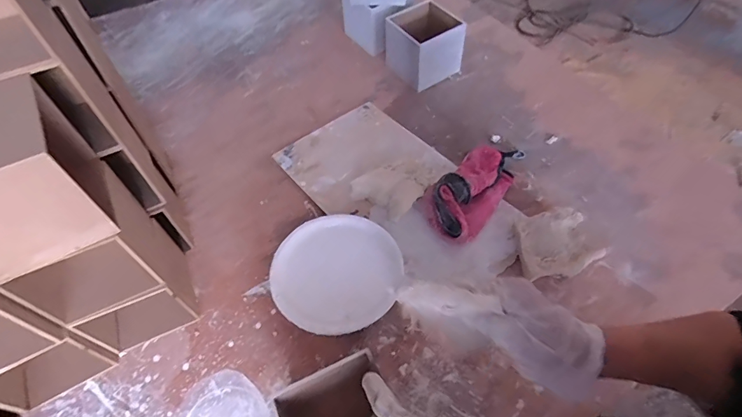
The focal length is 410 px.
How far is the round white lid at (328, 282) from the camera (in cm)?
55.0
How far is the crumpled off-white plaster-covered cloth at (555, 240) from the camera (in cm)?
58.9
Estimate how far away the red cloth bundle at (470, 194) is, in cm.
65.7
